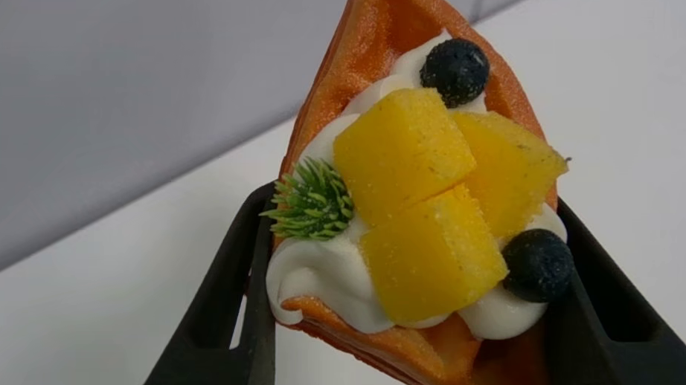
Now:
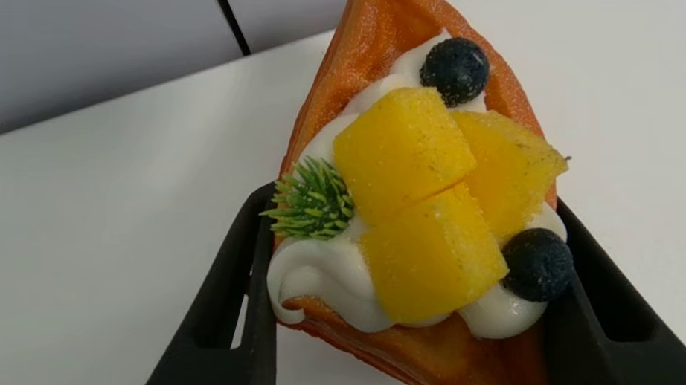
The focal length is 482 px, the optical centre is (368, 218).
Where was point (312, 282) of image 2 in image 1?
moved
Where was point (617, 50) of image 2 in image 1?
[158, 256]
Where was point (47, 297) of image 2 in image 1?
out of view
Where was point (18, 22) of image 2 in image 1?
out of view
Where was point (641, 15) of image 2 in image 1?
[175, 229]
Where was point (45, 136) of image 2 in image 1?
out of view
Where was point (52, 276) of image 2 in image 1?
out of view
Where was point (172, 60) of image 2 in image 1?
out of view
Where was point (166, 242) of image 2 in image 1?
out of view
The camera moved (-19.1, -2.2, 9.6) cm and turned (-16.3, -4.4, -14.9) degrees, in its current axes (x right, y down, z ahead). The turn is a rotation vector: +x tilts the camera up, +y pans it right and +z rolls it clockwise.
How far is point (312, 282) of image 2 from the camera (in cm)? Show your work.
Match in image 1: it moved, so can't triangulate
Depth ≈ 9.1 cm
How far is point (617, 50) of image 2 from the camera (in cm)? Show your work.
Match in image 1: (158, 256)
Lens distortion: small
With the camera's turn undone = (158, 256) rotated by (16.3, 4.4, 14.9) degrees = (210, 68)
Shift in x = 210 - 617 = -407 px
Pixels from centre = 210 - 368 = -158 px
Depth = (focal length · move right - pixels from centre · move ahead) / shift = (482 · (-19.1) - (-158) · 9.6) / (-407) = (-9206.2 - (-1516.8)) / (-407) = -7689.4 / (-407) = 18.9 cm
